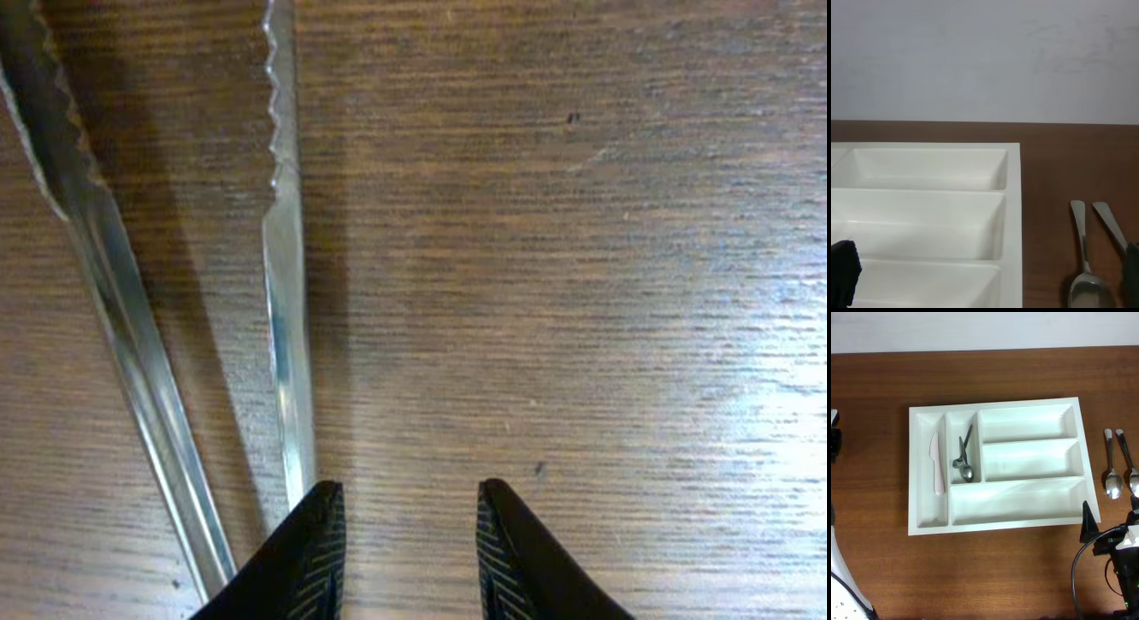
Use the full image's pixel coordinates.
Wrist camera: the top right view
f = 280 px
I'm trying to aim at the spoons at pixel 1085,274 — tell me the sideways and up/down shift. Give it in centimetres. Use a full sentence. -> Getting the TCP in line with the spoons at pixel 1085,274 takes 9.5 cm to the right and 14.8 cm down.
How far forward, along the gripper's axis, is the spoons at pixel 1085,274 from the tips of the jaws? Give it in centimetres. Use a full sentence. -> For the fingertips to be even with the spoons at pixel 1085,274, the arm must advance 12.5 cm.
